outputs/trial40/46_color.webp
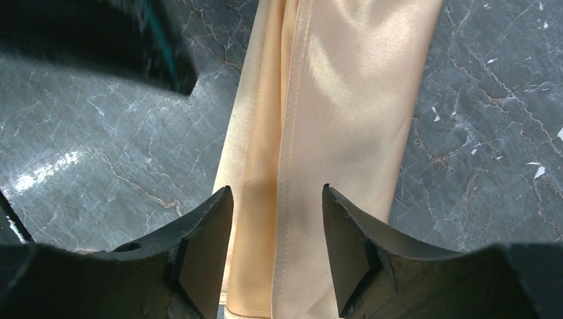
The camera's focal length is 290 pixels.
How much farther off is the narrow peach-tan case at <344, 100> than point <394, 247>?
88 mm
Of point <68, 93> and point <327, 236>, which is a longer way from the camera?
point <68, 93>
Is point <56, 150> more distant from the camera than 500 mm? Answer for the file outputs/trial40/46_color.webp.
no
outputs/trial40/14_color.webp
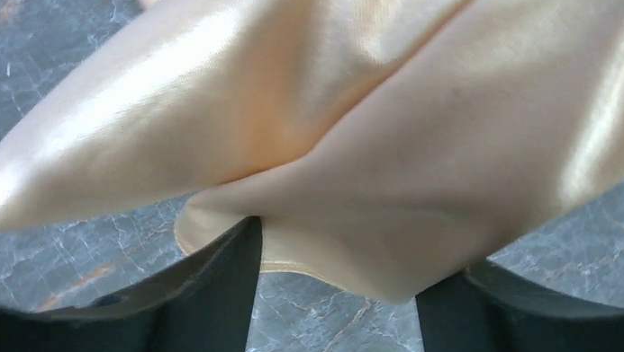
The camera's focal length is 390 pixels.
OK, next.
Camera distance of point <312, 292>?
235 mm
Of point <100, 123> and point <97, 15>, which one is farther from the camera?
point <97, 15>
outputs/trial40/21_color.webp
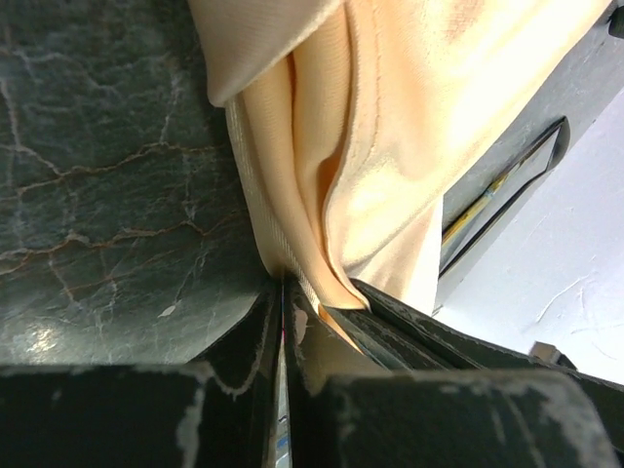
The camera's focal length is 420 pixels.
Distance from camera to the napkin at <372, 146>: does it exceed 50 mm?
yes
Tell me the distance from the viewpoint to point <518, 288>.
764 mm
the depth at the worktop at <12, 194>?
58 mm
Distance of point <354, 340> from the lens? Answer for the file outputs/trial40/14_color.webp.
233 mm
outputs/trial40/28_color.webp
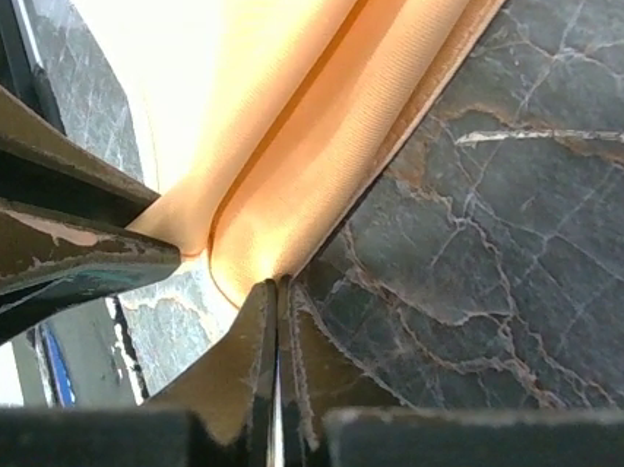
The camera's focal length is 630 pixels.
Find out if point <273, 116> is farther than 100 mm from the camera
yes
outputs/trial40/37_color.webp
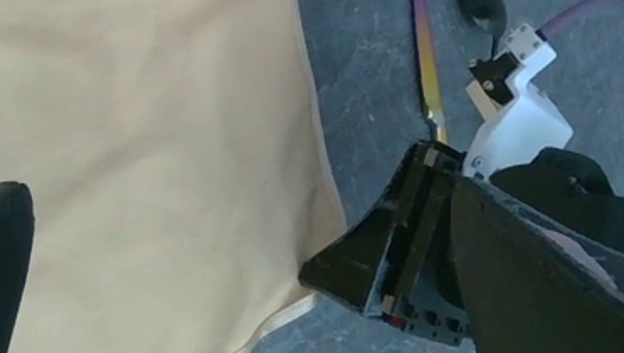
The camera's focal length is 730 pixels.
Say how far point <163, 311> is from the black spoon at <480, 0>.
346 mm
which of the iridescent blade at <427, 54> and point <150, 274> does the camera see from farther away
the iridescent blade at <427, 54>
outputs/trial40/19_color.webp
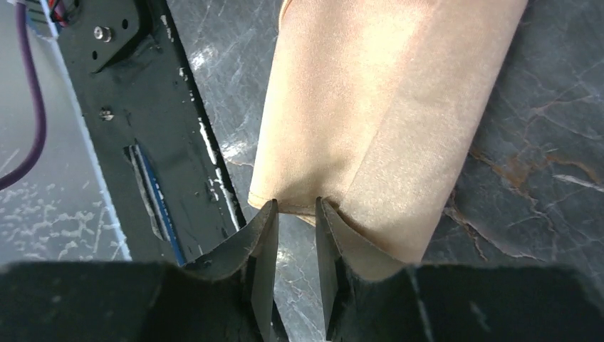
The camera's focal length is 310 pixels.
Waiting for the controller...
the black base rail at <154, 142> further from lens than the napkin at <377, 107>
yes
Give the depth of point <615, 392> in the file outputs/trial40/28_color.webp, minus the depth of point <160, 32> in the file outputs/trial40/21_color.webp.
39 mm
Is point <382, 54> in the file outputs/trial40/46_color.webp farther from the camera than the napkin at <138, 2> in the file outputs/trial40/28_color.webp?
no
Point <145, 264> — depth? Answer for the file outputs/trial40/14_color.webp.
237 mm
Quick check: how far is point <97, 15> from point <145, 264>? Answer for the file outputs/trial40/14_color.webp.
154 mm
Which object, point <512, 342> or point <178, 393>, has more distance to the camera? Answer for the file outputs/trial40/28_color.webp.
point <512, 342>
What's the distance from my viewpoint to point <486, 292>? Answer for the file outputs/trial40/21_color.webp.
789 mm
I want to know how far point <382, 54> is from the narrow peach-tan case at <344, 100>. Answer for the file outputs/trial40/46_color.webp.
32 mm
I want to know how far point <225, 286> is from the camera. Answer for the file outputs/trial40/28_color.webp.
166 mm
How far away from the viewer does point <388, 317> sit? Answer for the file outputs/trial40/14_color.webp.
233 mm
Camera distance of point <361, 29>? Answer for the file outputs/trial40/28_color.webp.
130 mm
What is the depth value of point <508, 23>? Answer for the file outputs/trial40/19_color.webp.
105 mm
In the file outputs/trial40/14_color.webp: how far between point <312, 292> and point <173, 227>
92 mm
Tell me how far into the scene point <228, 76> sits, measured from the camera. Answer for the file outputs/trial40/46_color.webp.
177 mm
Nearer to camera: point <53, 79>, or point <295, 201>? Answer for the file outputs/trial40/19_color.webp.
point <295, 201>
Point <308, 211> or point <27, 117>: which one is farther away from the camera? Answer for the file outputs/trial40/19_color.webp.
point <27, 117>
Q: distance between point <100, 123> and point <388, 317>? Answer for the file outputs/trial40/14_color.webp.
194 mm
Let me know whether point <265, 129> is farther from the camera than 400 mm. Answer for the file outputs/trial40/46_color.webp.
no
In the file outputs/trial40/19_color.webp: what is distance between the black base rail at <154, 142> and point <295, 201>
118 mm
